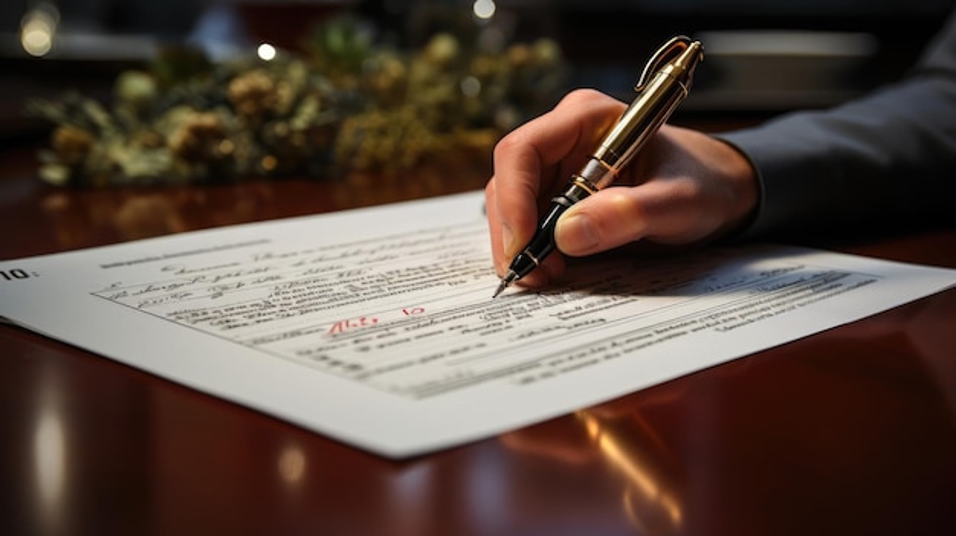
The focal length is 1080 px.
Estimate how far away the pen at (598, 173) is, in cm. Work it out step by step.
Edge pixels: (676, 36), (498, 295)
Actual span across the line of sight ≈ 17.8 cm
Span in the image = sqrt((676 - 498)^2 + (295 - 36)^2) = 314 px
Distance = focal length * actual span / span in the image = 1080 * 17.8 / 314 = 61.2 cm
